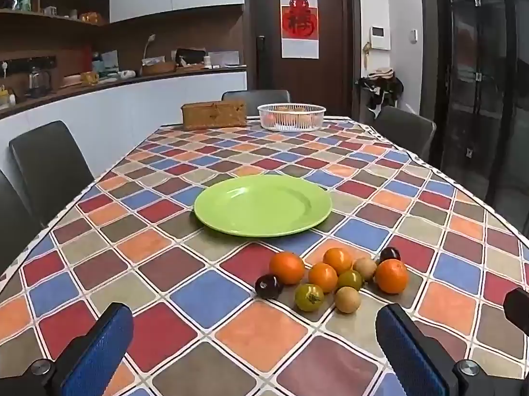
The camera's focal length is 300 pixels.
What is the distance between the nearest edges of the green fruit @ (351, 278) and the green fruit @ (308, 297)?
approx. 2.7cm

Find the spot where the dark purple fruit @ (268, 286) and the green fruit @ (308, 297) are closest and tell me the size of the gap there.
approx. 1.9cm

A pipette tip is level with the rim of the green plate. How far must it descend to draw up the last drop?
approx. 1.5cm

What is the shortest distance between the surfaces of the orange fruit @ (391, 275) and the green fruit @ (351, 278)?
approx. 1.8cm

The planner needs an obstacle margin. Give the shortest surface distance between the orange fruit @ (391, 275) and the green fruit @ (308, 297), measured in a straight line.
approx. 6.7cm

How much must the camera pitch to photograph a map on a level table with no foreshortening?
approx. 65°

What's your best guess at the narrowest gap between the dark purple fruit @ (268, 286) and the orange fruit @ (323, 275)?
approx. 3.2cm

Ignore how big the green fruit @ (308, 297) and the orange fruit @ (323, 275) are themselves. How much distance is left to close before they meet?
approx. 1.2cm

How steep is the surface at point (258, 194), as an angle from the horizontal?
approx. 7°

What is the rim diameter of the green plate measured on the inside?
approx. 19.3cm

